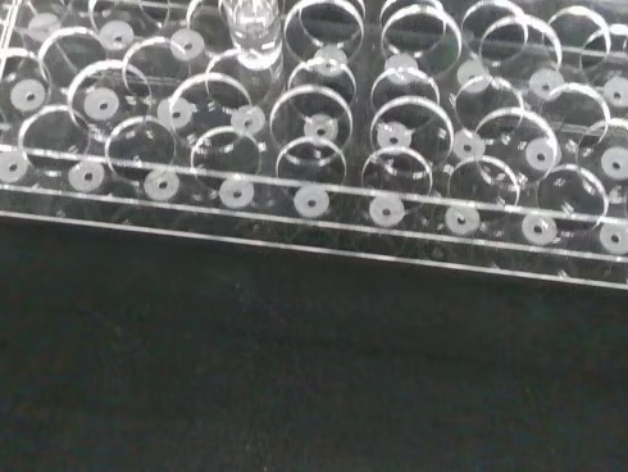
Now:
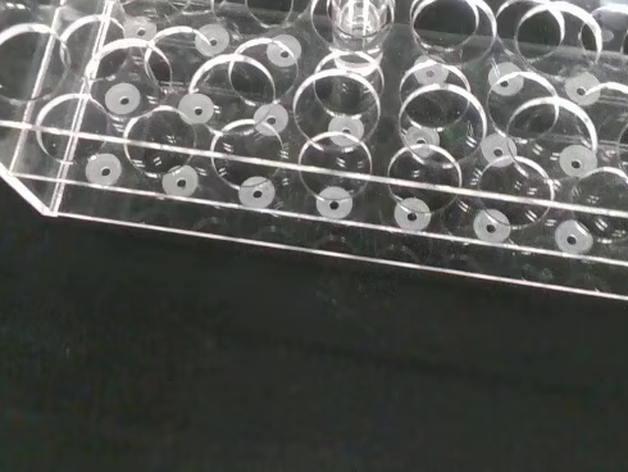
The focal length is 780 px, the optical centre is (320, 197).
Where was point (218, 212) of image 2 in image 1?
[125, 203]
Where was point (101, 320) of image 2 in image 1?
[14, 309]
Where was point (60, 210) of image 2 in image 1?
out of view
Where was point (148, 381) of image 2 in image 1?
[60, 366]
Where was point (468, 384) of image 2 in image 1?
[362, 357]
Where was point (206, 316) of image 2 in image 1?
[116, 302]
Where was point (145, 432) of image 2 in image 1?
[58, 414]
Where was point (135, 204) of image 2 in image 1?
[44, 197]
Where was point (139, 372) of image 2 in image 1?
[51, 358]
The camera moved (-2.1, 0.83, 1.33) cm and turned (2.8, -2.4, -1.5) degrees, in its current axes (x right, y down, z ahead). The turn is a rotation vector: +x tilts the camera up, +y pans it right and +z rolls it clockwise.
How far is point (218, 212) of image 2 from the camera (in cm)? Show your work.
Match in image 1: (125, 203)
Lens distortion: small
Without the rotation = (125, 203) rotated by (-2.8, 2.4, 1.5) degrees = (159, 236)
Parallax in x = 159 - 218 = -59 px
Pixels from centre = 159 - 320 = -161 px
Depth = (focal length * move right - pixels from centre * move ahead) / parallax = (780 * (-2.1) - (-161) * 1.33) / (-59) = (-1638 - (-214.13)) / (-59) = -1423.87 / (-59) = 24.1 cm
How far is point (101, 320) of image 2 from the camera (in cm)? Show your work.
Match in image 1: (14, 309)
Lens distortion: small
Without the rotation = (14, 309) rotated by (-2.8, 2.4, 1.5) degrees = (46, 339)
Parallax in x = 46 - 101 = -55 px
Pixels from centre = 46 - 320 = -274 px
Depth = (focal length * move right - pixels from centre * move ahead) / parallax = (780 * (-2.1) - (-274) * 1.33) / (-55) = (-1638 - (-364.42)) / (-55) = -1273.58 / (-55) = 23.2 cm
